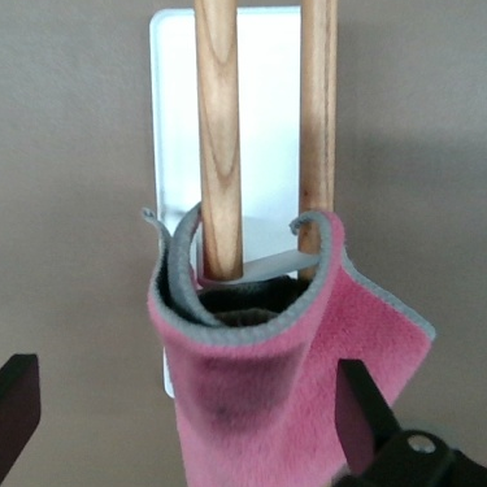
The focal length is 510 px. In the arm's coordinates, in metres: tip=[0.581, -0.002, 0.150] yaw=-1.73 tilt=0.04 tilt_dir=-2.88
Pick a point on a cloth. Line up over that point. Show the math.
Cloth: at (252, 349)
Spot straight below the gripper: (189, 386)
Error right in the image ≈ 0.019 m
Error up in the image ≈ 0.019 m
Image right, in the arm's axes = (cos(yaw), sin(yaw)) = (cos(-1.73), sin(-1.73)) = (-0.159, -0.987)
Image up, in the arm's axes = (-sin(yaw), cos(yaw)) = (0.987, -0.159)
Move = error right · image right + error up · image up = 0.019 · (-0.159, -0.987) + 0.019 · (0.987, -0.159) = (0.016, -0.022) m
Goal = tip + move = (0.581, -0.002) + (0.016, -0.022) = (0.597, -0.024) m
Length of the move = √(0.016² + (-0.022)²) = 0.027 m
Lined up before the move (within 0.02 m)? 0.027 ≥ 0.02, so no
